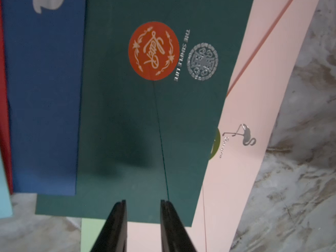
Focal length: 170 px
Sideways adjustment for the dark green envelope at pixel (127, 113)? Roughly is fine. Reply in plain English.

To be in line with the dark green envelope at pixel (127, 113), the fingertips should slide 1 centimetre to the left.

how far do I still have to push forward to be even with the dark green envelope at pixel (127, 113)
Roughly is fine. Reply in plain English.

Projected onto the approach axis, the distance from the fingertips to the dark green envelope at pixel (127, 113) comes to 3 centimetres.

Please report the up or down distance, in the wrist camera image, between the gripper's pointing line and the dark green envelope at pixel (127, 113). Roughly is fine. Reply in plain English.

The vertical component of the dark green envelope at pixel (127, 113)'s offset from the gripper axis, in the wrist image, is 4 centimetres up.

